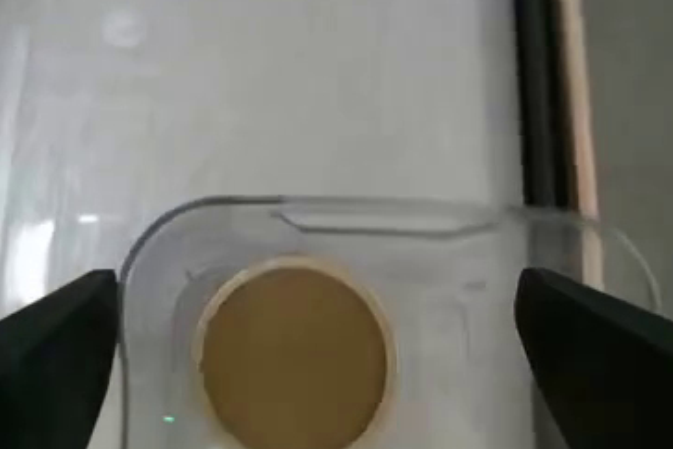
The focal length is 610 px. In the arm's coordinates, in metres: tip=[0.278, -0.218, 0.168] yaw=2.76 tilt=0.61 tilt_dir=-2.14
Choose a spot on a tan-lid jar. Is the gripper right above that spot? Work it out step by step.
Tan-lid jar: at (295, 359)
Spot straight below the gripper: (281, 319)
Gap right in the picture ≈ 0.004 m
Gap up in the picture ≈ -0.010 m
Picture right, in the arm's axes = (cos(yaw), sin(yaw)) = (cos(2.76), sin(2.76)) = (-0.928, 0.372)
Picture up, in the arm's axes = (-sin(yaw), cos(yaw)) = (-0.372, -0.928)
Move = gap right × picture right + gap up × picture up = 0.004 × (-0.928, 0.372) + (-0.010) × (-0.372, -0.928) = (0.000, 0.011) m
New position = tip + move = (0.278, -0.218) + (0.000, 0.011) = (0.278, -0.207) m
Distance to move = √(0.000² + 0.011²) = 0.011 m
Lined up (within 0.02 m)? 0.011 < 0.02, so yes
